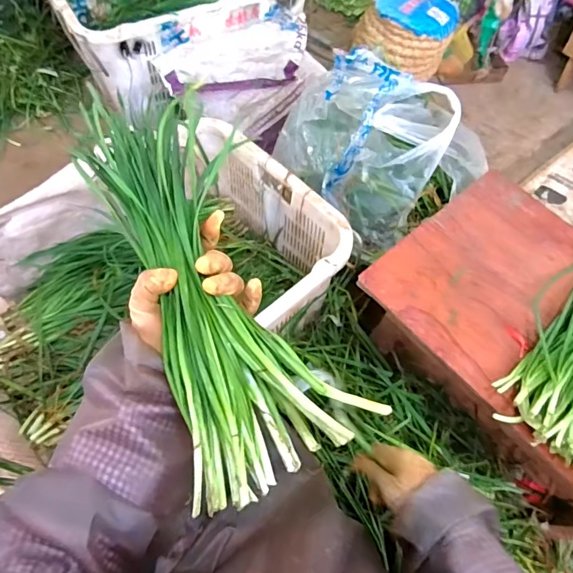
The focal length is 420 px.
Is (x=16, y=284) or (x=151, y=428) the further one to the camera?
(x=16, y=284)

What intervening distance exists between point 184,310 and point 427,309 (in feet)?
1.377

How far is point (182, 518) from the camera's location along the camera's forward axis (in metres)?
0.412

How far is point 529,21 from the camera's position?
1.328m

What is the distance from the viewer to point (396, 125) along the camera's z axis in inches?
30.45

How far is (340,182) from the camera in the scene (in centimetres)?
86.2

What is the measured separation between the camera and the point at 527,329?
64.9cm

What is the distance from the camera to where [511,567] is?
0.368 metres

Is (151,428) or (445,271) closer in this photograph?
(151,428)

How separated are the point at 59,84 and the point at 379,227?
3.493ft

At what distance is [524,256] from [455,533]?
491 mm

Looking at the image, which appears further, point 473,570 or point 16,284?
point 16,284

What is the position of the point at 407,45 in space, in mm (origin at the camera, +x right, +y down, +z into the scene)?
(357, -713, 1244)

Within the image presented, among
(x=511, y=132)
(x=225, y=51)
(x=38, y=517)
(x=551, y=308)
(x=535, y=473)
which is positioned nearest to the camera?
(x=38, y=517)

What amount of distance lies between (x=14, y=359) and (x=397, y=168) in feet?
2.499

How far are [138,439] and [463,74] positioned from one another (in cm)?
147.4

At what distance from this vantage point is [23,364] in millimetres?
720

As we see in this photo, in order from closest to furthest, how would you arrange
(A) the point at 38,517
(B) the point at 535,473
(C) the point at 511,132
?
(A) the point at 38,517
(B) the point at 535,473
(C) the point at 511,132

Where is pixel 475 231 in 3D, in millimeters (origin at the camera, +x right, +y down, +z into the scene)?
(329, -96, 732)

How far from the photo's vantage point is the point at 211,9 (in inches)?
39.49

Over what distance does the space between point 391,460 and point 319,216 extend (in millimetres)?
441

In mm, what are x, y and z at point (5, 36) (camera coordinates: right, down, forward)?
(-809, -718, 1210)

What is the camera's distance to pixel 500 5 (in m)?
1.263
